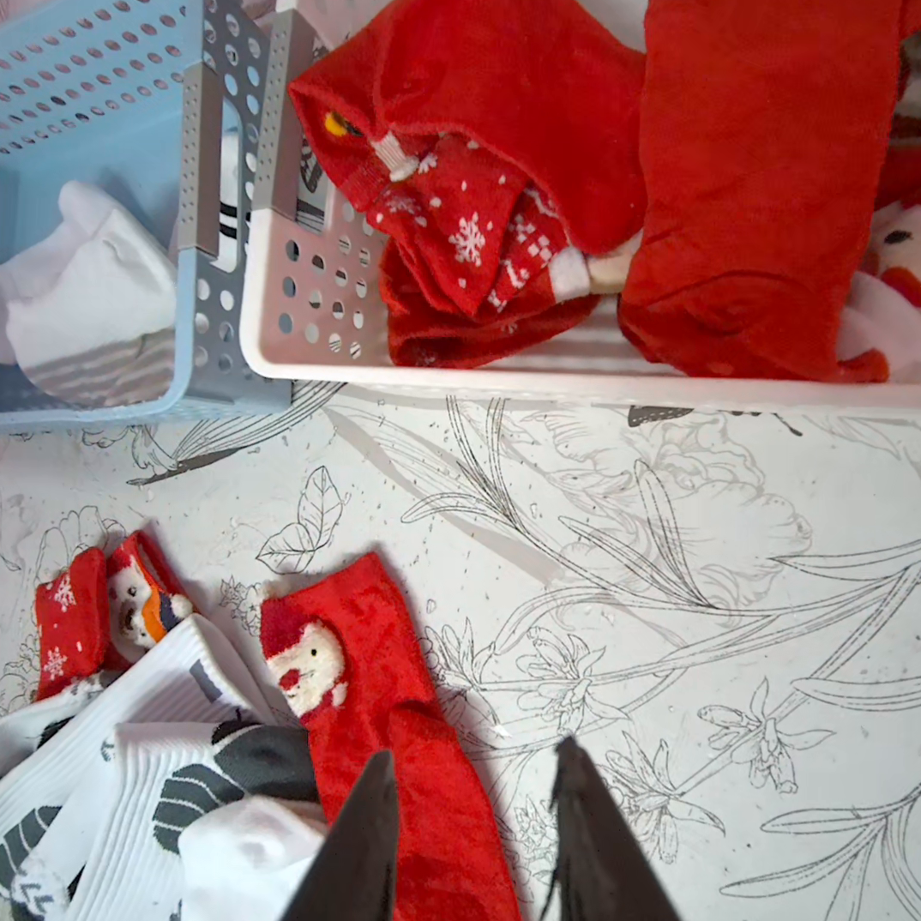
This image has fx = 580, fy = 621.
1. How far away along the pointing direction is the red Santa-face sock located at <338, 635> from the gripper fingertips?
Roughly 16.9 cm
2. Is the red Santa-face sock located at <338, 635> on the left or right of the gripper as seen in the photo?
Left
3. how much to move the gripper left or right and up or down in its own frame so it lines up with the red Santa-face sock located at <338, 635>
7.3 cm left, 12.6 cm down
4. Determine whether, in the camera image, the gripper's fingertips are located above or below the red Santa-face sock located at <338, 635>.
Below
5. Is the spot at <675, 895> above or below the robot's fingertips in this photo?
Below
